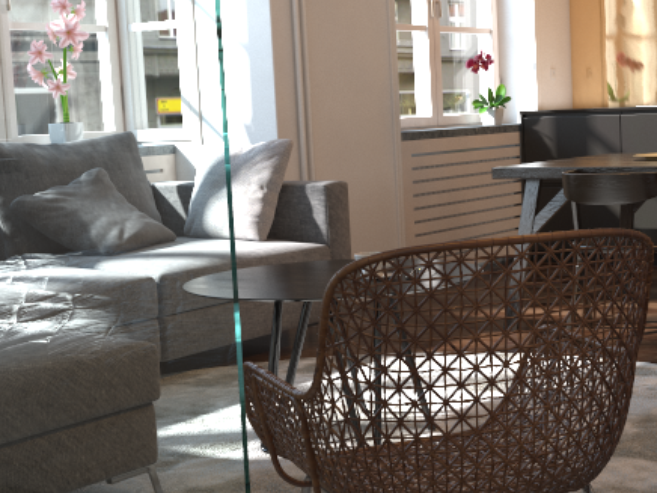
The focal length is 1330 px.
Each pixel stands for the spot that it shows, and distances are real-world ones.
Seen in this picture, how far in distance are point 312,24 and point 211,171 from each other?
474cm

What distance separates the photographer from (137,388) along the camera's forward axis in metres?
1.70

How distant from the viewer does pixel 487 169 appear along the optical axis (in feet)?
24.5

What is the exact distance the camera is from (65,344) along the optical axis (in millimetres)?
1777

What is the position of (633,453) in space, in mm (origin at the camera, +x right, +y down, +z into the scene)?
(809, 550, 3474)

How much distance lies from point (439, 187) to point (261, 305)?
2.20 meters

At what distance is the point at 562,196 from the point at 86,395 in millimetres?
3828

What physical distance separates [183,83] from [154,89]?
47mm

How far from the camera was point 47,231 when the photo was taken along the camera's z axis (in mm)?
1774

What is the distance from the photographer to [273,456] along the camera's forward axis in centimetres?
273

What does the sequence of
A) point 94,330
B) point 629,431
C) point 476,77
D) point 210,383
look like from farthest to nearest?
point 476,77
point 629,431
point 94,330
point 210,383

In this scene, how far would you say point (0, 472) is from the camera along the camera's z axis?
189cm

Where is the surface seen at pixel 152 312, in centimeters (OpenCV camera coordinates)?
(-21, 8, 167)

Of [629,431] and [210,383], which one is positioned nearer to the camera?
[210,383]

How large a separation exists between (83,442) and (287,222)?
3.80 metres

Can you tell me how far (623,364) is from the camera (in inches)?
104

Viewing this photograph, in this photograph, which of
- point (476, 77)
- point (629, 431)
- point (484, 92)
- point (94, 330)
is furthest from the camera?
point (476, 77)

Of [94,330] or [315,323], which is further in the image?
[315,323]

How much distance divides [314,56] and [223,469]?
15.6ft

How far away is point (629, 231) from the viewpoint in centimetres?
240

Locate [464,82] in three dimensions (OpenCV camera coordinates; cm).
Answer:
(559, -674, 5446)

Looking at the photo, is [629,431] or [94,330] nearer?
[94,330]

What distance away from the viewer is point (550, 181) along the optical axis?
7.63 meters
